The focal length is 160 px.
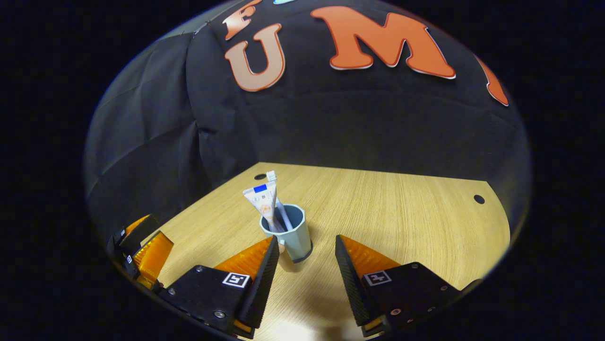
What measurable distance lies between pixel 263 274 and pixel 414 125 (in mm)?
452

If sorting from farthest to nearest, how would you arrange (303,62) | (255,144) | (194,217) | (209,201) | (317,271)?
(255,144) → (209,201) → (194,217) → (303,62) → (317,271)

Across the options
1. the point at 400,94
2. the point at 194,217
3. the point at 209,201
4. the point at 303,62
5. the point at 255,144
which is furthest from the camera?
the point at 255,144

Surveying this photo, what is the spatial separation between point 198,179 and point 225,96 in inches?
19.28

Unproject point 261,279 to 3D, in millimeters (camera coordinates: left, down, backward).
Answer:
(27, 77, -73)

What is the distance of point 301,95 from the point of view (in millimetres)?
402

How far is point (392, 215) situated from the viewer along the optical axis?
0.31m

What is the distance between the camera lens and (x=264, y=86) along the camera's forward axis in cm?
44.3

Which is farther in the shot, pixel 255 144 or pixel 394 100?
pixel 255 144

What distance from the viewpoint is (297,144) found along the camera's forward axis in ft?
1.78

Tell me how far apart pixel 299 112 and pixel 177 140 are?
0.65 metres

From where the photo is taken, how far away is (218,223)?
1.209ft

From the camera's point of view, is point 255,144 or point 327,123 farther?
point 255,144

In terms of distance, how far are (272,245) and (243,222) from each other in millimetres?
291

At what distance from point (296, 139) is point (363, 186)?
0.29 metres

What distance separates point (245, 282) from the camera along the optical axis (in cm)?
6.1

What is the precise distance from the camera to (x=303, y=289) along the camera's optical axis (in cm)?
18.6

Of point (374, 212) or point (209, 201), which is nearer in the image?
point (374, 212)

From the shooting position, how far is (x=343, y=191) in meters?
0.44

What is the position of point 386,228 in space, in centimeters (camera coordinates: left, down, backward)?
(-18.4, 13.7, -28.1)

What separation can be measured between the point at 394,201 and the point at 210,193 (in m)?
0.65

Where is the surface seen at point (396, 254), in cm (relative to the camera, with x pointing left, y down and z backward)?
(-18.1, 17.6, -21.3)

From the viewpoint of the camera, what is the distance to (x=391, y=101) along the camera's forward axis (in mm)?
295
